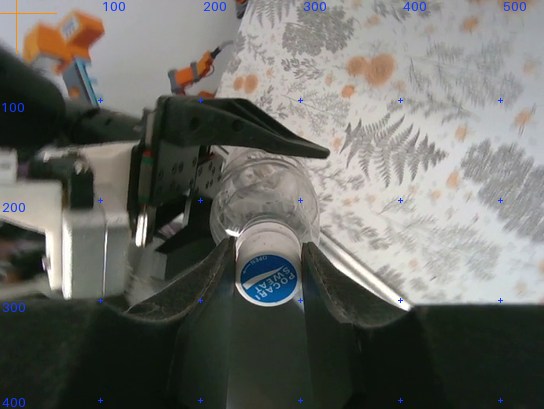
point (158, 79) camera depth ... 73cm.
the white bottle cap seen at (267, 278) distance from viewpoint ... 14cm.
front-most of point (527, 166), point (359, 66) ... Point (527, 166).
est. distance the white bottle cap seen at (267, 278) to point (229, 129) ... 10cm.
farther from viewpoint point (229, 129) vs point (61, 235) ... Point (229, 129).
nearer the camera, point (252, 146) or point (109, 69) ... Point (252, 146).
